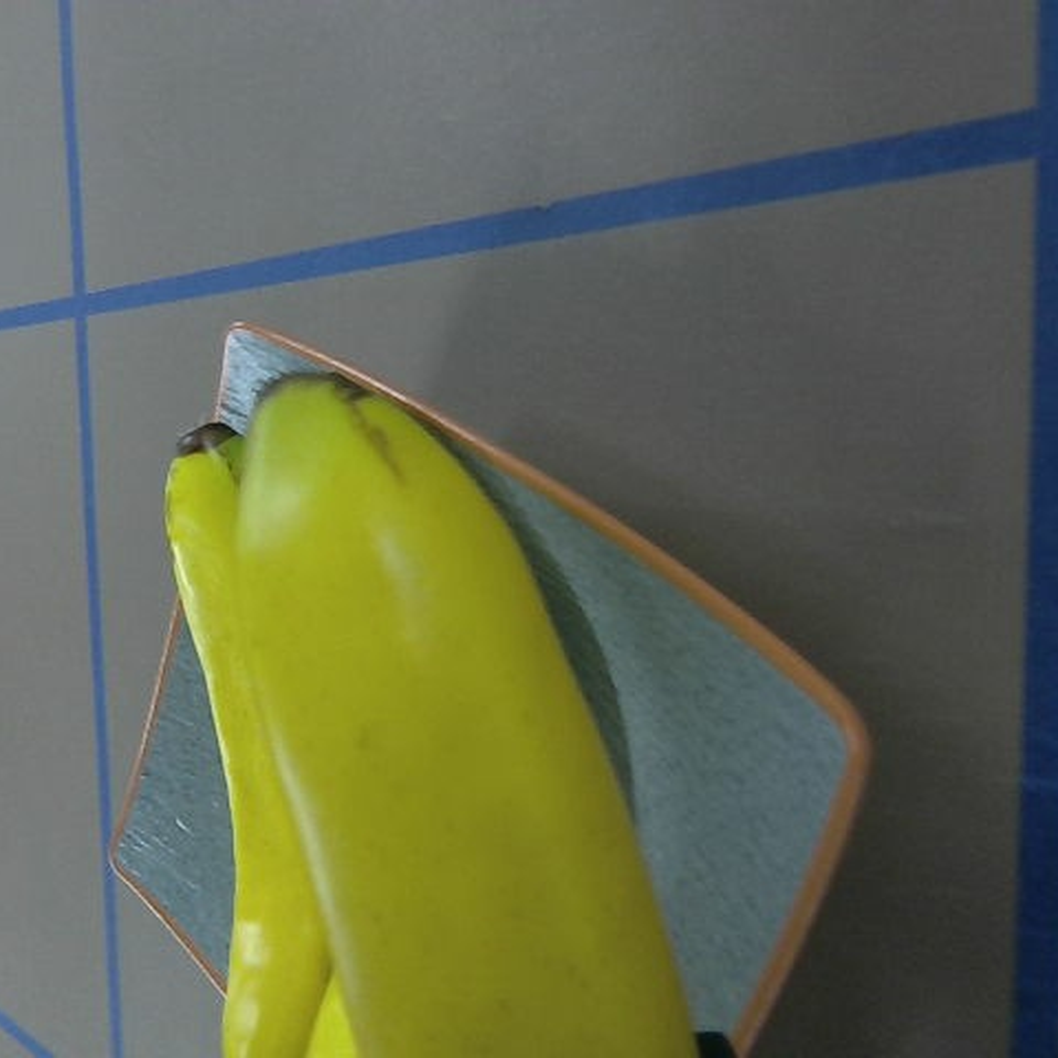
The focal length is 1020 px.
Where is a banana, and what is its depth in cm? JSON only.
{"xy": [492, 924], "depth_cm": 13.6}
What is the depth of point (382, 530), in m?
0.162
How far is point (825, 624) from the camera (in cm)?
25.1
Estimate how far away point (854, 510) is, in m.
0.245
